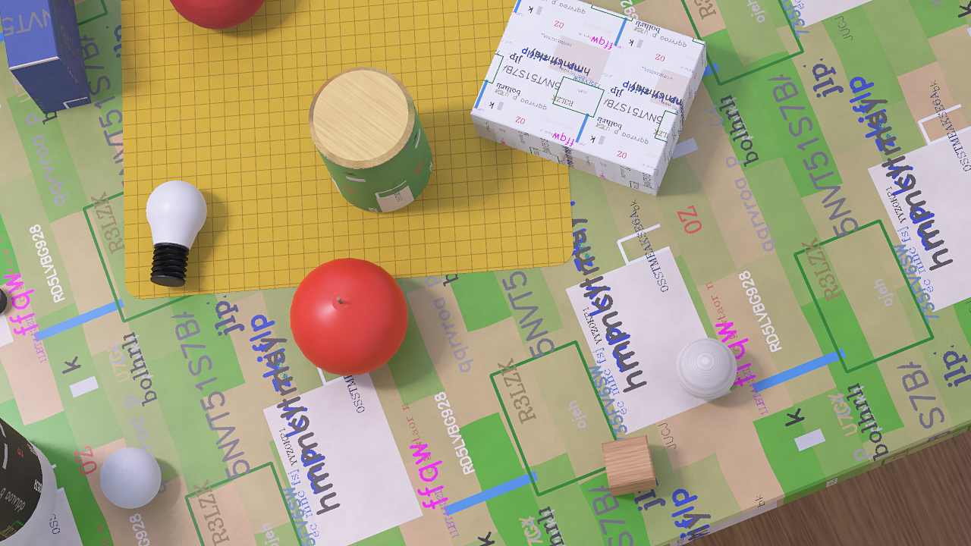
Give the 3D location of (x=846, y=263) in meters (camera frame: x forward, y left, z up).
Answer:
(1.850, -0.255, 0.007)

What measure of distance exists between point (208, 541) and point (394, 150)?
1.005ft

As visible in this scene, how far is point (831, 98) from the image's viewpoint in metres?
1.885

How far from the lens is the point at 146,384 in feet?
6.160

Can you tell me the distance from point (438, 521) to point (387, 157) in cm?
25.7

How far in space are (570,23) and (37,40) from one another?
0.378m

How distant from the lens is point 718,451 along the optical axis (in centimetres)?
182.2

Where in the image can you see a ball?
(705, 368)

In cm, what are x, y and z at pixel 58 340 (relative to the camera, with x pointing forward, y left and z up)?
(189.3, 30.8, -4.9)

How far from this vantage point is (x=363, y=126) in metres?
1.797

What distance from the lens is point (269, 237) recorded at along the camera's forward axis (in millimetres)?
1898

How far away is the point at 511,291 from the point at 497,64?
0.162 m

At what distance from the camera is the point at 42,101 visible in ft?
6.298

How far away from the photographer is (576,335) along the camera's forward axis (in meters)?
1.856

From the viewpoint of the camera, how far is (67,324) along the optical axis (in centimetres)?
189.6
